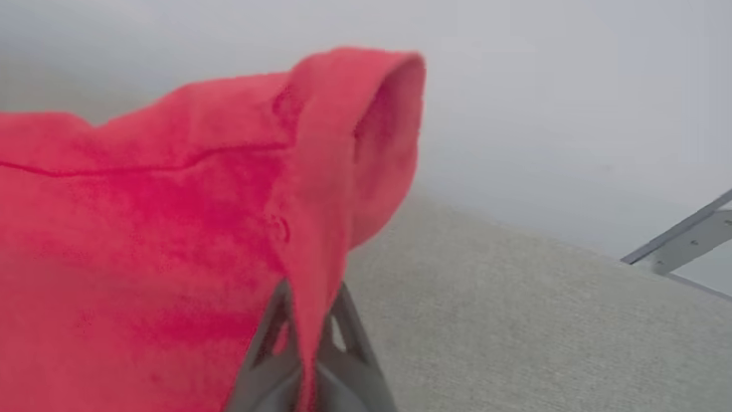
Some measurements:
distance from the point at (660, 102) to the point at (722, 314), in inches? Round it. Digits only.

7

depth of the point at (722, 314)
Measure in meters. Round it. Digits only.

0.38

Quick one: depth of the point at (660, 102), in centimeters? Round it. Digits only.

43

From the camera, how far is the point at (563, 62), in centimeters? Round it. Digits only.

41

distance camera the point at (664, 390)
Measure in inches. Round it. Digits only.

13

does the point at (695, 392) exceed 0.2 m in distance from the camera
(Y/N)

Y.

